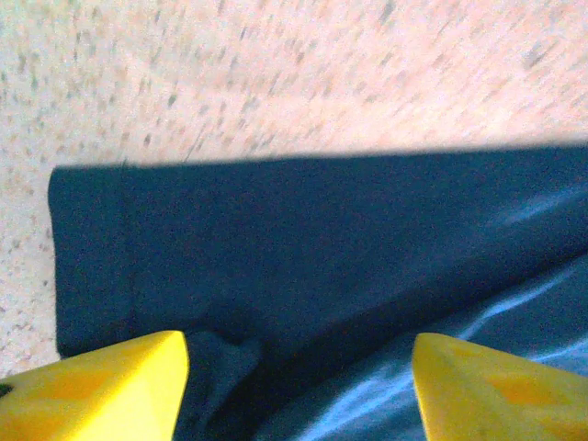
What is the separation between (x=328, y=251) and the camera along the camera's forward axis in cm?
14.4

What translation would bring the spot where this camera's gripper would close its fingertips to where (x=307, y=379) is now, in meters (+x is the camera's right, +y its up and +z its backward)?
(0.004, -0.030, -0.051)

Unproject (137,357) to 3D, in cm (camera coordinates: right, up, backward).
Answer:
(-3.3, -2.9, -7.5)

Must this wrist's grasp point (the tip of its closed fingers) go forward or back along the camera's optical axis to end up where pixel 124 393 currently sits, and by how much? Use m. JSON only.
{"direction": "back", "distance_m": 0.029}

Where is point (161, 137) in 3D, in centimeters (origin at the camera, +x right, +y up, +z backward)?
(-5.3, 3.3, -14.4)

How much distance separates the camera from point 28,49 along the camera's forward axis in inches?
5.45

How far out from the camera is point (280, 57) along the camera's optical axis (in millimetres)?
143

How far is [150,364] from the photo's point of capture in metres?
0.074

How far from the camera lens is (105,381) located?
0.067 metres

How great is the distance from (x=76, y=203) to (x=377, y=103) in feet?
0.419

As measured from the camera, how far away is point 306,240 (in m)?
0.144

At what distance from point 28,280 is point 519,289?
0.202 m

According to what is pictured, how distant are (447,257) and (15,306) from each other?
0.180 m

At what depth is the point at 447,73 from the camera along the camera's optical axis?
14.7cm

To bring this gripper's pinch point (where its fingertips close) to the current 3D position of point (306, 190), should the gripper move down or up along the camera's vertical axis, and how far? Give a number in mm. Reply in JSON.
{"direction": "up", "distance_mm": 46}

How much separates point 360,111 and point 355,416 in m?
0.123

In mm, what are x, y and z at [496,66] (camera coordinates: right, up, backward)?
(84, 64, -147)

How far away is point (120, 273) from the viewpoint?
0.467ft

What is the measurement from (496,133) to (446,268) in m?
0.061

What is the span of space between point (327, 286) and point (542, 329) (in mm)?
88

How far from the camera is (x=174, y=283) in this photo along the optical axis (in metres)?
0.143

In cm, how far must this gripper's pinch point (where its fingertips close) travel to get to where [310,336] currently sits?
5.4
